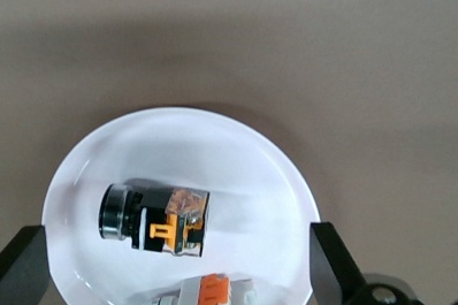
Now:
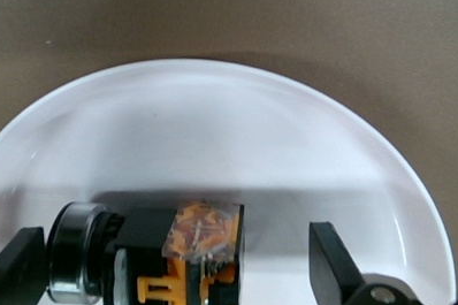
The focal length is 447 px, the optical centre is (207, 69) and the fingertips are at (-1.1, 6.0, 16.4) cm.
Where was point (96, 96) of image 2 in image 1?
[126, 127]
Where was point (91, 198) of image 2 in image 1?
[122, 185]
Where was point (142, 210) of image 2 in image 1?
[152, 191]
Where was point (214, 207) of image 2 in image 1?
[193, 192]
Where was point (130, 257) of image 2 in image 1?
[148, 212]
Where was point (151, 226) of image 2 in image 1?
[158, 199]
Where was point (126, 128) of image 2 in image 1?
[143, 145]
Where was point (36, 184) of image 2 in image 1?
[89, 177]
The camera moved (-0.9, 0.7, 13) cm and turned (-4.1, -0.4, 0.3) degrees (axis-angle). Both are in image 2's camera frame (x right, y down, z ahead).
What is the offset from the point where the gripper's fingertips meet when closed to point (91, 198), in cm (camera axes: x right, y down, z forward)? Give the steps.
Same point in image 1: (122, 185)
Lens distortion: small
With the camera's turn undone = (122, 185) rotated by (4.1, 0.4, -0.3) degrees = (127, 152)
Parallax in y = 152 - 198 = -46 px
Pixels from centre = 152 - 69 = 83 px
Depth = (focal length * move down - pixels from centre * move ahead) / parallax = (447 * 0.7 - 83 * 13) / (-46) = (312.9 - 1079) / (-46) = -766.1 / (-46) = 16.7 cm
Right of the camera = (x - centre x) * depth / focal length = (91 - 207) * 16.7 / 447 = -4.3 cm
Down from the camera = (y - centre y) * depth / focal length = (198 - 69) * 16.7 / 447 = 4.8 cm
Offset = (right, down, depth) - fingertips = (-4.3, 4.8, 16.7) - (-1.1, 6.0, 16.4) = (-3.2, -1.2, 0.3) cm
Between the fingers? maybe
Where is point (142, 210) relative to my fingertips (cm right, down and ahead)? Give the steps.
Same point in image 1: (152, 191)
Lens distortion: small
With the camera's turn undone = (152, 191) rotated by (4.1, 0.4, -0.3) degrees = (157, 157)
Parallax in y = 157 - 210 = -53 px
Pixels from centre = 157 - 69 = 88 px
Depth = (focal length * move down - pixels from centre * move ahead) / parallax = (447 * 0.7 - 88 * 13) / (-53) = (312.9 - 1144) / (-53) = -831.1 / (-53) = 15.7 cm
Right of the camera = (x - centre x) * depth / focal length = (142 - 207) * 15.7 / 447 = -2.3 cm
Down from the camera = (y - centre y) * depth / focal length = (210 - 69) * 15.7 / 447 = 5.0 cm
Offset = (right, down, depth) - fingertips = (-2.3, 5.0, 15.7) - (-1.1, 6.0, 16.4) = (-1.2, -1.0, -0.7) cm
Between the fingers? maybe
